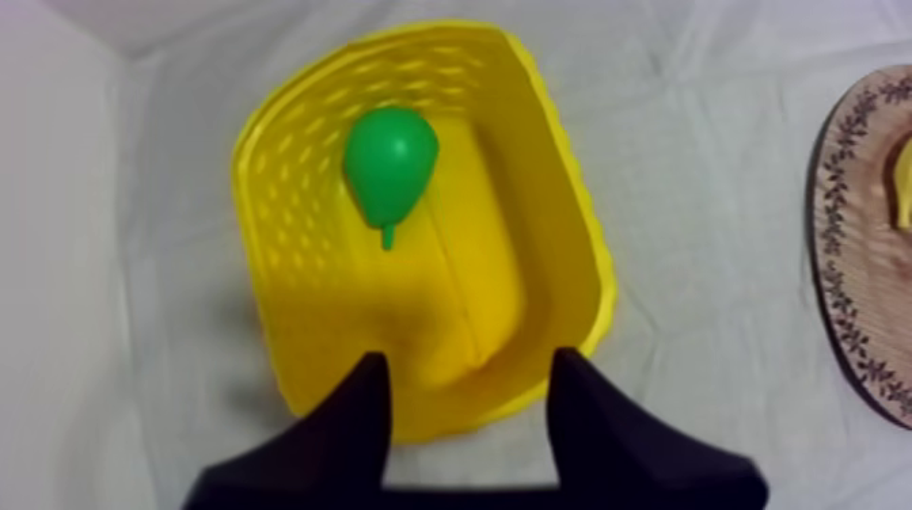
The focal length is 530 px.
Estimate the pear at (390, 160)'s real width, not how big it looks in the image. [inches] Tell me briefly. The breadth of the pear at (390, 160) is about 2.5 inches.
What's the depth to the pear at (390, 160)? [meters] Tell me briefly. The estimated depth of the pear at (390, 160) from the camera is 0.353 meters.
